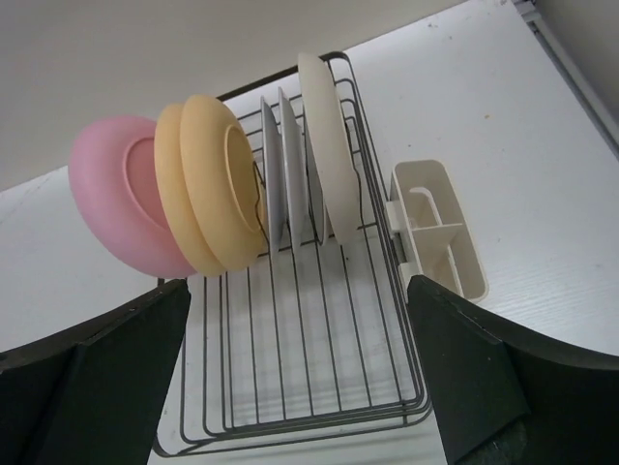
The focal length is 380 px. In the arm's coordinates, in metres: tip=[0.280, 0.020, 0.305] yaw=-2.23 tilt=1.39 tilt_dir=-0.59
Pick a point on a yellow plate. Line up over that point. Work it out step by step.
Yellow plate: at (226, 194)
Spot straight below the gripper: (405, 382)
Gap right in the image ≈ -0.121 m
Gap up in the image ≈ 0.151 m
Image right, in the arm's axes = (cos(yaw), sin(yaw)) = (cos(-2.23), sin(-2.23)) = (-0.612, -0.790)
Image up, in the arm's axes = (-sin(yaw), cos(yaw)) = (0.790, -0.612)
Move = gap right * image right + gap up * image up = -0.121 * (-0.612, -0.790) + 0.151 * (0.790, -0.612) = (0.193, 0.003) m
Goal = tip + move = (0.280, 0.020) + (0.193, 0.003) = (0.473, 0.023) m
Distance to move = sqrt(0.193^2 + 0.003^2) = 0.193 m
Already lined up (within 0.02 m)? 0.193 >= 0.02, so no
